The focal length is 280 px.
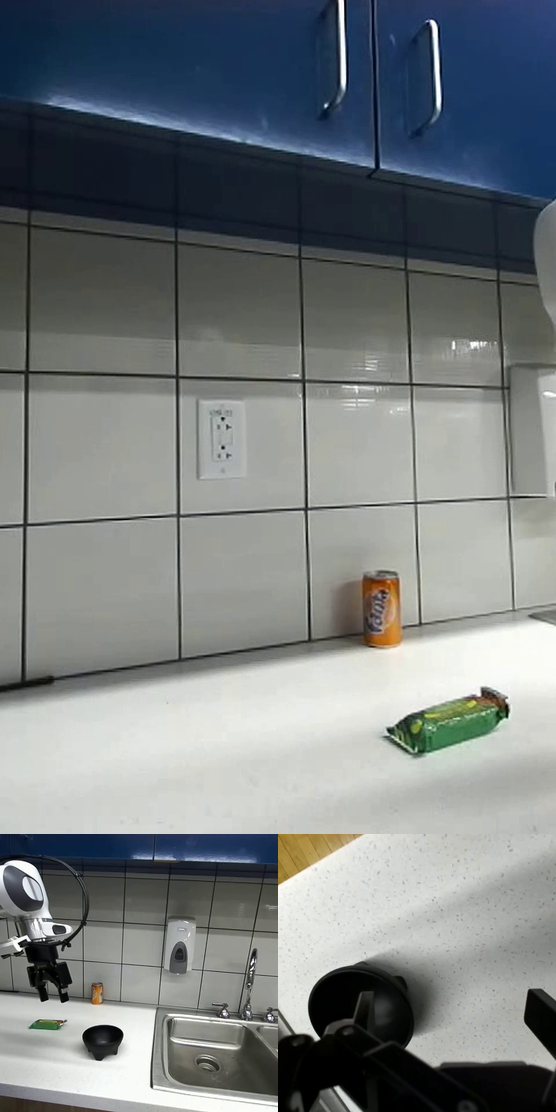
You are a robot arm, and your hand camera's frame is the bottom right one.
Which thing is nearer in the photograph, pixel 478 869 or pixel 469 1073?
pixel 469 1073

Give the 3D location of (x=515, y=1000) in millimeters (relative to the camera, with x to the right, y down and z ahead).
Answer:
(113, 31, 335)

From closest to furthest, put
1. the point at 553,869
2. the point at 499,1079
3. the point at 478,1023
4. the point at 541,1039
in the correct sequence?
the point at 499,1079
the point at 541,1039
the point at 553,869
the point at 478,1023

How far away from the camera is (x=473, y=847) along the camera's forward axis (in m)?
0.280

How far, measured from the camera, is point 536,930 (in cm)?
30.2

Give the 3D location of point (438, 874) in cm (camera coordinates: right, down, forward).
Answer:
(2.2, -10.1, 29.3)

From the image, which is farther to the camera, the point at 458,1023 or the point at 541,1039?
the point at 458,1023

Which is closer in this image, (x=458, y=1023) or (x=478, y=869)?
(x=478, y=869)

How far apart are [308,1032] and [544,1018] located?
342mm

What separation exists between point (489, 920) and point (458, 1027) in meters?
0.139

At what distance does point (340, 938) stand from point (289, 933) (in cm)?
6.8

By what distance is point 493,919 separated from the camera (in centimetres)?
30.3

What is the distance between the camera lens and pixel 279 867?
1140 millimetres

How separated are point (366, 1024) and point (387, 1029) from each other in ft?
0.697

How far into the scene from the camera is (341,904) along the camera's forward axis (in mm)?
319

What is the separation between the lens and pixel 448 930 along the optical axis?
1.030 ft

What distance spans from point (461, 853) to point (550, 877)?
0.288 ft

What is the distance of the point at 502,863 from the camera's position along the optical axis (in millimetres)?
282

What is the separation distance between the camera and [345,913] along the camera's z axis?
0.322 m

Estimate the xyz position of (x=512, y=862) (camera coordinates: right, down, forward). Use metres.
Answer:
(0.091, -0.107, 0.280)

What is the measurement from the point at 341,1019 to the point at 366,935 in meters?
0.102

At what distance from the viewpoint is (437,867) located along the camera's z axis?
29.1cm

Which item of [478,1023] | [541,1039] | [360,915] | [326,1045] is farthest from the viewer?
[478,1023]
